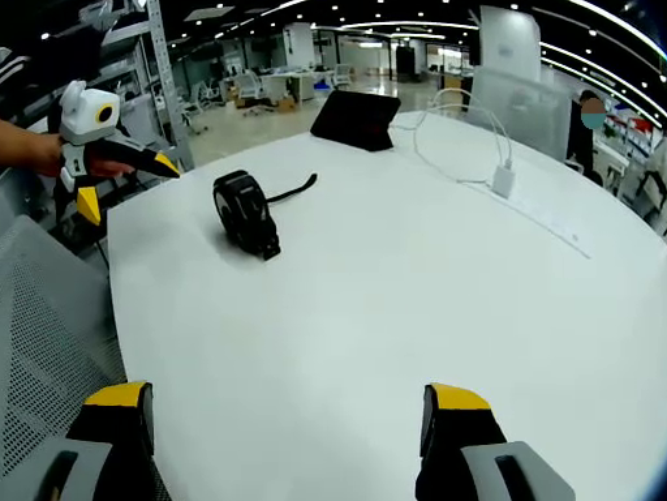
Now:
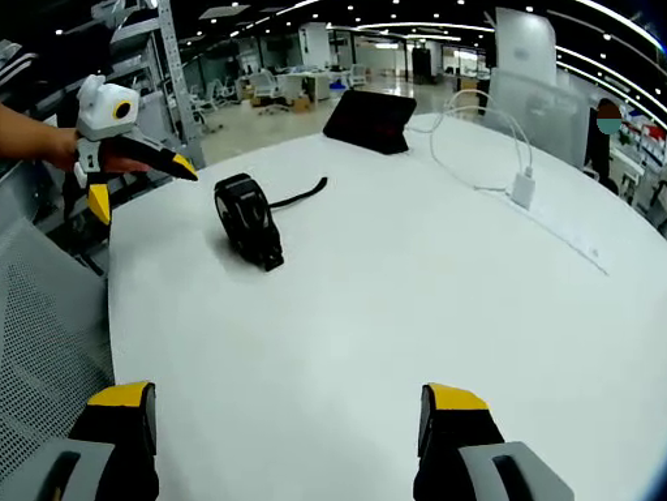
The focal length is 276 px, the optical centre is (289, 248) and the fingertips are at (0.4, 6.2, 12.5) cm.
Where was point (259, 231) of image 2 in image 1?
[257, 223]
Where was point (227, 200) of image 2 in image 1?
[227, 194]
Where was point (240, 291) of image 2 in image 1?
[237, 284]
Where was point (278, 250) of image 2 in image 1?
[275, 241]
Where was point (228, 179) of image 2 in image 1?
[227, 175]
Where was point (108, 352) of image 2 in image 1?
[116, 346]
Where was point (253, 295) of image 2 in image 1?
[253, 284]
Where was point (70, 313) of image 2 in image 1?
[75, 309]
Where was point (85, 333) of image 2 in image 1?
[90, 328]
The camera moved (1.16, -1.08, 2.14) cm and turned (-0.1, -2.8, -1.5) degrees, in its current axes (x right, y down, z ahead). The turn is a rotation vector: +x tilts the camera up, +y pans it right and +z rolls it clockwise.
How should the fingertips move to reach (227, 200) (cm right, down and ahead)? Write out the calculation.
In image 1: (227, 194)
Lens distortion: small
Corrected for the turn = (227, 194) rotated by (0.1, 2.8, 1.5) degrees = (242, 193)
Parallax in x = 242 - 227 = 15 px
Pixels from centre = 242 - 289 = -47 px
Depth = (focal length × move right - pixels from centre × move ahead) / parallax = (276 × 1.16 - (-47) × 2.14) / 15 = (320.16 - (-100.58)) / 15 = 420.74 / 15 = 28.0 cm
Right of the camera ≈ -6.5 cm
Down from the camera ≈ -5.0 cm
Offset = (right, down, depth) - fingertips = (-6.5, -5.0, 28.0) - (0.4, 6.2, 12.5) = (-6.9, -11.2, 15.5) cm
Between the fingers? no
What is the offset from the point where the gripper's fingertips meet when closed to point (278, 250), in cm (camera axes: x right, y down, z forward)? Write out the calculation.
In image 1: (275, 241)
Lens distortion: small
Corrected for the turn = (275, 241) rotated by (0.1, 2.8, 1.5) degrees = (289, 240)
Parallax in x = 289 - 278 = 11 px
Pixels from centre = 289 - 289 = 0 px
Depth = (focal length × move right - pixels from centre × move ahead) / parallax = (276 × 1.16 - 0 × 2.14) / 11 = (320.16 - 0) / 11 = 320.16 / 11 = 29.1 cm
Right of the camera = (x - centre x) × depth / focal length = (278 - 289) × 29.1 / 276 = -1.2 cm
Down from the camera = (y - centre y) × depth / focal length = (250 - 248) × 29.1 / 276 = 0.2 cm
Offset = (right, down, depth) - fingertips = (-1.2, 0.2, 29.1) - (0.4, 6.2, 12.5) = (-1.6, -6.0, 16.6) cm
Between the fingers? no
